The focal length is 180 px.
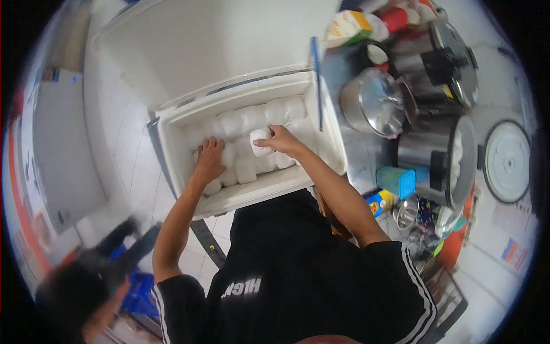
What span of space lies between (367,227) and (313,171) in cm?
18.3

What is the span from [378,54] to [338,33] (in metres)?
0.21

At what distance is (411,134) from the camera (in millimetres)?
528

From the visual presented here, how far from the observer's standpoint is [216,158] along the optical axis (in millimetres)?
493

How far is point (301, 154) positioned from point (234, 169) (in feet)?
0.86

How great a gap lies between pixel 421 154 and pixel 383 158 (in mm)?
176

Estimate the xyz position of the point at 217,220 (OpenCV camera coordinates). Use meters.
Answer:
(-0.479, 0.403, 1.451)

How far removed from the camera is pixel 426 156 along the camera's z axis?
1.625 ft

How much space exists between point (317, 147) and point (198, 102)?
40.6 cm

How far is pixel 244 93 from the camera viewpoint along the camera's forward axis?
0.44m

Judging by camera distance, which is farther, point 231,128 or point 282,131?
point 231,128

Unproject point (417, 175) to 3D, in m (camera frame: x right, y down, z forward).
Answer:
(0.557, 0.003, 0.510)

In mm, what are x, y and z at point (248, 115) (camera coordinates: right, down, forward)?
(-79, -192, 550)

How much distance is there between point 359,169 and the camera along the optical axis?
2.036 feet

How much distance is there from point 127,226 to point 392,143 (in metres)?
2.16

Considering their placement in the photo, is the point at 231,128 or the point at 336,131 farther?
the point at 231,128

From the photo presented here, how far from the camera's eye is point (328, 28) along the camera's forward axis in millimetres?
294

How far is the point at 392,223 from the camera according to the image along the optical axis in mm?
707

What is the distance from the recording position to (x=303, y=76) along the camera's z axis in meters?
0.44

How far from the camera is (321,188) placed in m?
0.41
